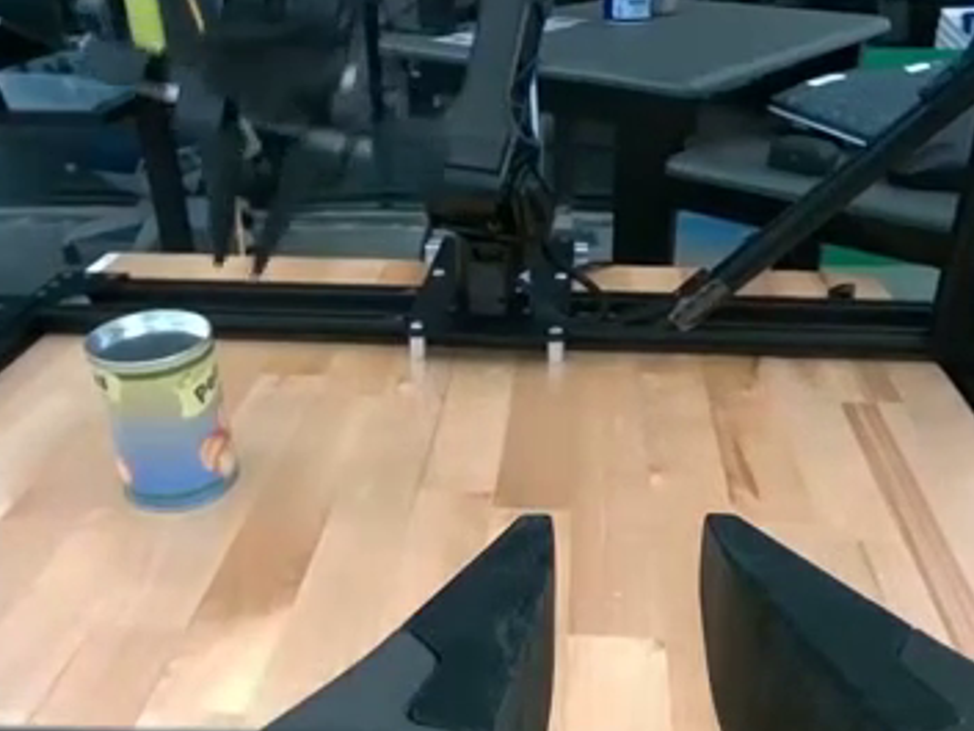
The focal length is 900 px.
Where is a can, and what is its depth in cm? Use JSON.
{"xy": [150, 351], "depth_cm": 50.2}
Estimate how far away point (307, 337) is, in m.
0.719
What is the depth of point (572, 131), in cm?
100.4
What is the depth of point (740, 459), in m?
0.578
